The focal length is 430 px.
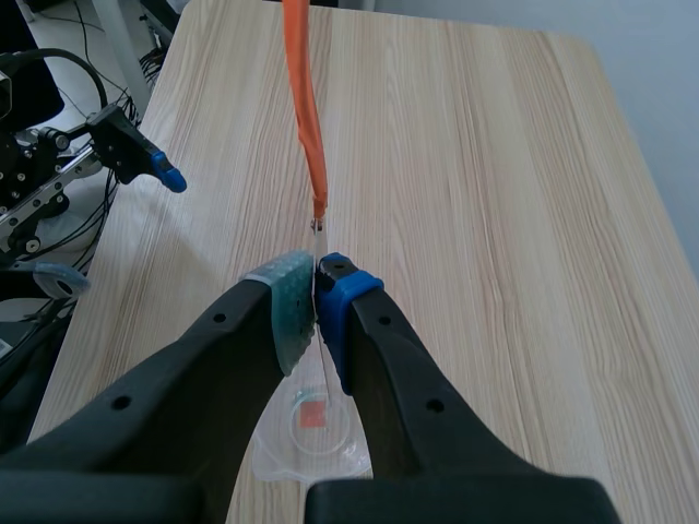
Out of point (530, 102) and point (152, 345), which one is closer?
point (152, 345)

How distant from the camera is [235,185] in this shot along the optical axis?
0.448 meters

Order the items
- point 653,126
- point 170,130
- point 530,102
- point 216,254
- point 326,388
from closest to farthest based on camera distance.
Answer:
1. point 326,388
2. point 216,254
3. point 170,130
4. point 530,102
5. point 653,126

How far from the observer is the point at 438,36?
61.7 cm

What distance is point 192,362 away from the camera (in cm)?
7.3

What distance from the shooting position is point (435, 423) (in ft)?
0.207

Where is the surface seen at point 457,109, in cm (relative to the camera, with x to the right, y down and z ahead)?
(12.8, -19.2, 54.4)

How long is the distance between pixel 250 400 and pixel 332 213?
359mm

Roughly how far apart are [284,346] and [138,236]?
1.161ft

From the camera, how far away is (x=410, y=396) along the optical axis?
0.224 ft

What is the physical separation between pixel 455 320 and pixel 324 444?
162 mm

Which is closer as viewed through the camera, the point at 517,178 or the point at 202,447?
the point at 202,447

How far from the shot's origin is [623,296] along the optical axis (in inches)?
17.08

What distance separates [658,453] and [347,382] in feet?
1.264

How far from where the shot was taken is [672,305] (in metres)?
0.436

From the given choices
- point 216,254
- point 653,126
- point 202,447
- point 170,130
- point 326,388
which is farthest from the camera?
point 653,126

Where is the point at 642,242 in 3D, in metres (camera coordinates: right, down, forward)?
(0.320, -0.019, 0.472)

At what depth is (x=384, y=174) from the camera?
47.8 centimetres

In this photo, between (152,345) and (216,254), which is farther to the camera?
(216,254)

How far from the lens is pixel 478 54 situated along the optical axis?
608mm

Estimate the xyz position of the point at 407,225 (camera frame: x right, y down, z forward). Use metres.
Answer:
(0.054, -0.036, 0.447)

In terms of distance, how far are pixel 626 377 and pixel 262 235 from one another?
368mm

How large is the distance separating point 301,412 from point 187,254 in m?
0.182
